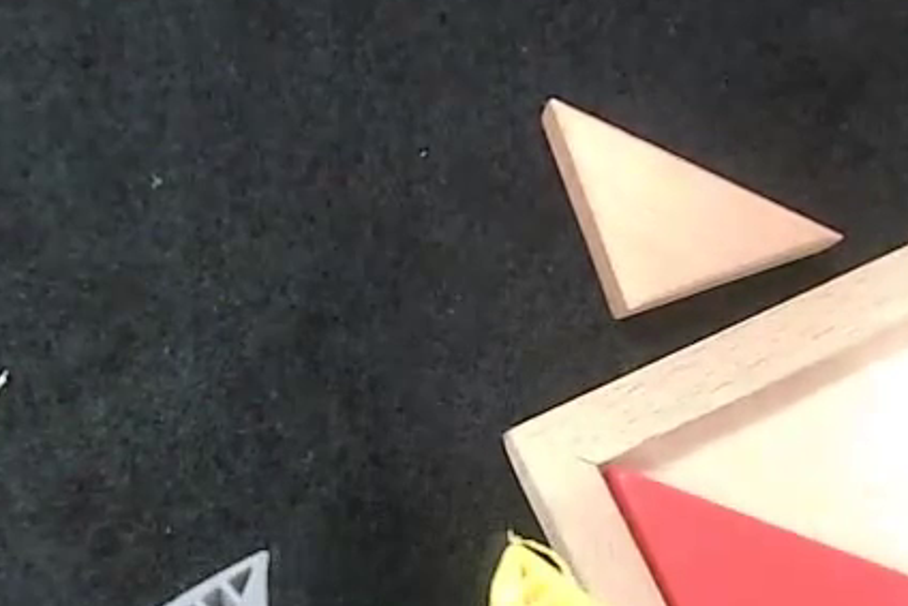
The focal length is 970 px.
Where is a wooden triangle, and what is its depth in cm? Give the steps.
Position in the image: (664, 210)
Endpoints: (622, 318), (695, 166)
Apparent size = sqrt((695 - 622)**2 + (318 - 166)**2) = 169 px
True size ~ 2.6 cm
Depth = focal length * true size / apparent size = 970 * 2.6 / 169 = 14.9 cm
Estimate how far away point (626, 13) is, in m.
0.159
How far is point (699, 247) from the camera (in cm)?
14.7
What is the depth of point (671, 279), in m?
0.147
